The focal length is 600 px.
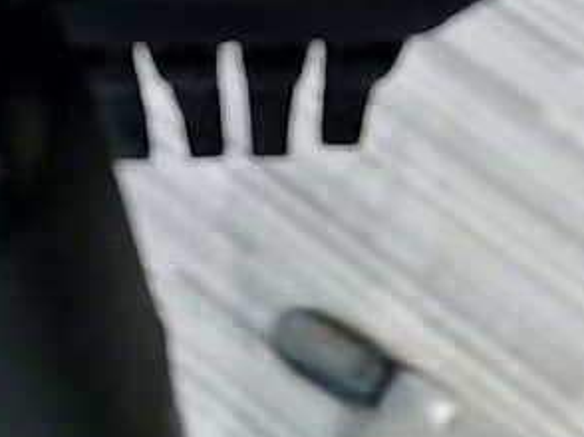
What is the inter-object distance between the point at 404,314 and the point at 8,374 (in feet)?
1.771

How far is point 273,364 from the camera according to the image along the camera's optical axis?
603mm

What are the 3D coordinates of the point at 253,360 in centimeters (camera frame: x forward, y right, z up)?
(60.6, -3.9, -13.8)

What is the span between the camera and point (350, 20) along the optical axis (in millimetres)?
63

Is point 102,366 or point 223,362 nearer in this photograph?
point 102,366

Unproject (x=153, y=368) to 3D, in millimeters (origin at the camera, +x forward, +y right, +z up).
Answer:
(104, -24, -25)

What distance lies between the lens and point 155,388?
0.106 meters

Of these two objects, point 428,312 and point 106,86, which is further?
point 428,312

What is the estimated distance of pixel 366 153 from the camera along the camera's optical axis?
23.86 inches

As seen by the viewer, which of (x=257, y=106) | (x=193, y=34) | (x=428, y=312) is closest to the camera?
(x=193, y=34)

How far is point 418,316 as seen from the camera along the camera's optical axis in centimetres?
59.6

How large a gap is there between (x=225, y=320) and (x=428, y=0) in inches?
22.37

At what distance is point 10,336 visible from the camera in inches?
3.09

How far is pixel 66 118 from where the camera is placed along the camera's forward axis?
5.8 cm

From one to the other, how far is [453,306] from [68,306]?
553mm

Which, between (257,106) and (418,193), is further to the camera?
(418,193)

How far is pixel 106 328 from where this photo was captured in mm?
90

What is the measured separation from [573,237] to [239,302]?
33.4 centimetres

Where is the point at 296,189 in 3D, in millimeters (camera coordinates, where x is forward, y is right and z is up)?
(608, 5, 30)

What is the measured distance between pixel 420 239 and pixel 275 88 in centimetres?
49.9

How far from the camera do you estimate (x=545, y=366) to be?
0.597 metres

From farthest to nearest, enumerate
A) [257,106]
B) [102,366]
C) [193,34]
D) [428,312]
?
[428,312] > [257,106] > [102,366] > [193,34]

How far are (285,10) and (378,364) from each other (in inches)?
22.13
